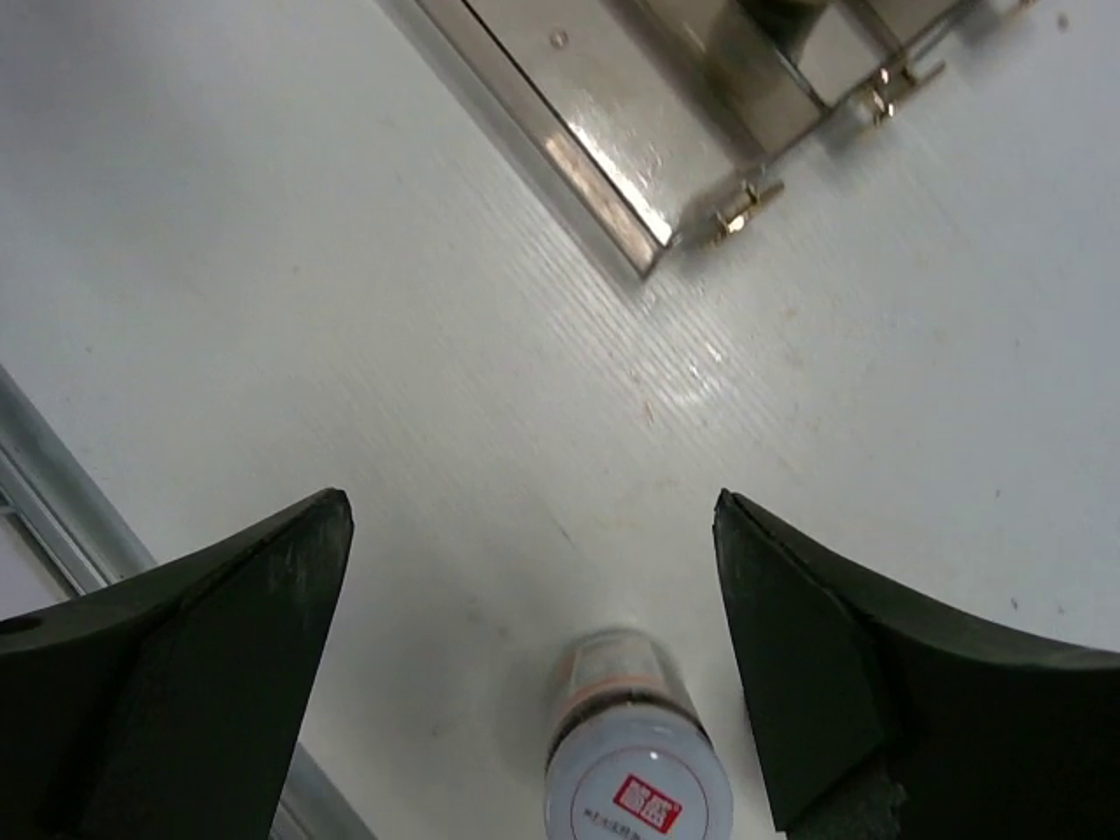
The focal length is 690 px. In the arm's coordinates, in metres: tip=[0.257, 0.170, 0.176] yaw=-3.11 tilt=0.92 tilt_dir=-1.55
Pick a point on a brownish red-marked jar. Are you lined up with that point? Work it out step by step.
Brownish red-marked jar: at (636, 770)
Going straight down, the gripper lands at: (542, 477)
Error right in the picture ~ 0.031 m
Error up in the picture ~ -0.090 m
Picture right, in the arm's axes = (cos(yaw), sin(yaw)) = (cos(-3.11), sin(-3.11)) = (-1.000, -0.032)
Picture up, in the arm's axes = (-sin(yaw), cos(yaw)) = (0.032, -1.000)
Move = error right * picture right + error up * picture up = 0.031 * (-1.000, -0.032) + (-0.090) * (0.032, -1.000) = (-0.034, 0.089) m
Target = tip + move = (0.257, 0.170) + (-0.034, 0.089) = (0.223, 0.259) m
Distance to move = sqrt((-0.034)**2 + 0.089**2) = 0.095 m
Lined up (within 0.02 m)? 0.095 >= 0.02, so no
